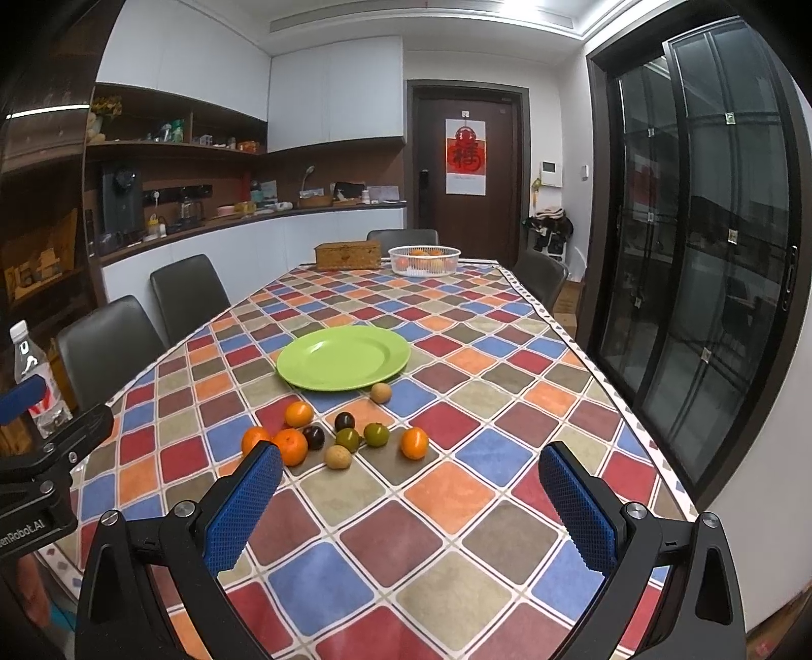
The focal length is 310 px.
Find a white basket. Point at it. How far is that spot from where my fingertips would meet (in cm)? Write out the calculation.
Where the fingertips would meet: pixel (413, 435), depth ≈ 12.9 cm
White basket: pixel (410, 260), depth ≈ 99.1 cm
Ahead = object depth - fingertip depth = 99.1 - 12.9 = 86.2 cm
Right of the fingertips ≈ -0.3 cm
Down from the fingertips ≈ -32.7 cm
Straight-line distance = √(ahead² + right² + down²) = √(86.2² + (-0.3)² + (-32.7)²) = 92.2 cm
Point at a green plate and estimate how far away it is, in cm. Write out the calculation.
Location: (348, 356)
Edge pixels: (276, 367), (410, 348)
Apparent size = √((410 - 276)² + (367 - 348)²) = 135 px
Physical size ≈ 21.3 cm
Depth = focal length · physical size / apparent size = 310 · 21.3 / 135 = 48.9 cm
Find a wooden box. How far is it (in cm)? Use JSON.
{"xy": [353, 255], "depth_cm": 110.7}
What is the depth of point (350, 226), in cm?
200.9
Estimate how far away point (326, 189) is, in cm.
211.9
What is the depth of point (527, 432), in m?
0.346
